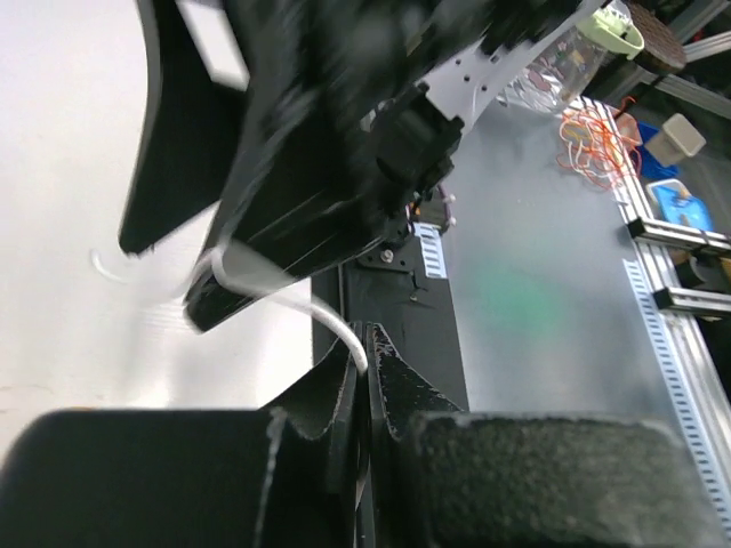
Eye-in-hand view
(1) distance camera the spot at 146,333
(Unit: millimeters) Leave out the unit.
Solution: 375
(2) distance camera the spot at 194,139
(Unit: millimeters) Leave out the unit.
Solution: 211
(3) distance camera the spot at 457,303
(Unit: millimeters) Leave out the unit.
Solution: 524
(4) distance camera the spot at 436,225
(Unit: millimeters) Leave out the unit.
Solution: 564
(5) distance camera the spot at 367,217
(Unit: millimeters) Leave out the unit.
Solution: 180
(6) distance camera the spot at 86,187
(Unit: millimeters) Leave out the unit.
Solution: 405
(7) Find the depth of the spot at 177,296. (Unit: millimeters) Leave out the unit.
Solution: 398
